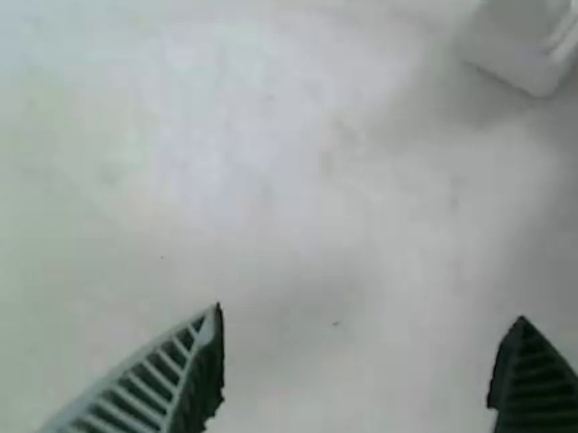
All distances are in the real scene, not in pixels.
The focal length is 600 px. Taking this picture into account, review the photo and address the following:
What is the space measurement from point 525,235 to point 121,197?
0.403 feet

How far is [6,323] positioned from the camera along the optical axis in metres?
0.19

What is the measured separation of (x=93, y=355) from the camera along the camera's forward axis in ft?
0.61

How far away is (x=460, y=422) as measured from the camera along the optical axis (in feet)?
0.53

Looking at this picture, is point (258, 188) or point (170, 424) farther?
point (258, 188)

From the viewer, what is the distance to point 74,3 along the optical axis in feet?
0.72

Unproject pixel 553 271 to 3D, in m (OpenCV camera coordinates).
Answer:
(0.070, 0.015, 0.166)

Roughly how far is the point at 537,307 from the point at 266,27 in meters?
0.12

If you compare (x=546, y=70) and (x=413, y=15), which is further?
(x=413, y=15)

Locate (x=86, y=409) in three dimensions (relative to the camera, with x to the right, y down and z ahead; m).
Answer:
(-0.031, 0.029, 0.091)

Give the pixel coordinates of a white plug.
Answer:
[521,15]

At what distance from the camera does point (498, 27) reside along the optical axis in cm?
16.8

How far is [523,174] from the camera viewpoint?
0.569 feet

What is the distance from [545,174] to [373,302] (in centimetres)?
5.9

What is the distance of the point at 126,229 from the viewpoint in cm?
19.3

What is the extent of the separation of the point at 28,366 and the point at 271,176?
0.10 metres

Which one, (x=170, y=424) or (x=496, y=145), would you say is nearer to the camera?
(x=170, y=424)

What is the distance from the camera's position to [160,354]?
10.5cm
